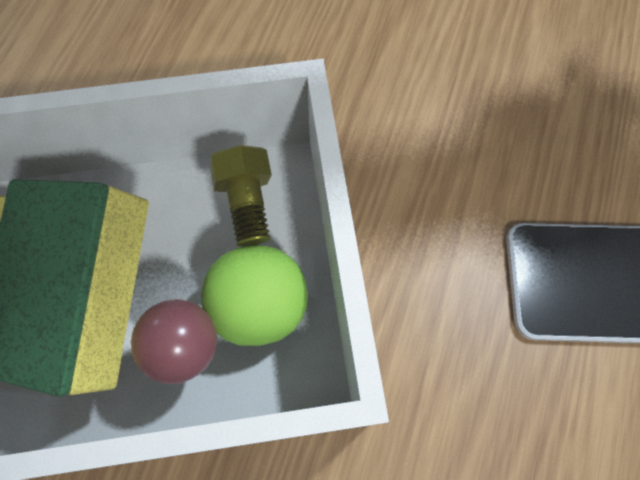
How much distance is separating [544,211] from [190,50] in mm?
284

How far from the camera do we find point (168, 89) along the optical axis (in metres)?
0.287

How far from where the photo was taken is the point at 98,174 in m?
0.349

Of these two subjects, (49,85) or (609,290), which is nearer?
(609,290)

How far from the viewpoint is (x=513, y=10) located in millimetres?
400

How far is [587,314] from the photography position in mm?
310

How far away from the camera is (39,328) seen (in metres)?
0.240

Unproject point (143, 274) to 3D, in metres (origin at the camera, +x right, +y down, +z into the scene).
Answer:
(-0.113, 0.022, 0.325)

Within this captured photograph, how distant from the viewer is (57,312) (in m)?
0.237

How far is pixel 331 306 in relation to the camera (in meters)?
0.318

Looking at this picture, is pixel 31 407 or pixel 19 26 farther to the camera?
pixel 19 26

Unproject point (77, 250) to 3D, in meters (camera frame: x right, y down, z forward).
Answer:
(-0.114, 0.005, 0.239)

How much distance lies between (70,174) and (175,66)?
0.366 feet

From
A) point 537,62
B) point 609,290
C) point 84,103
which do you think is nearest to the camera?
point 84,103

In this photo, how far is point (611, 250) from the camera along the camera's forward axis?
324 millimetres

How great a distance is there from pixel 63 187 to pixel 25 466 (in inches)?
5.04

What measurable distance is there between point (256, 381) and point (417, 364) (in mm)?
98
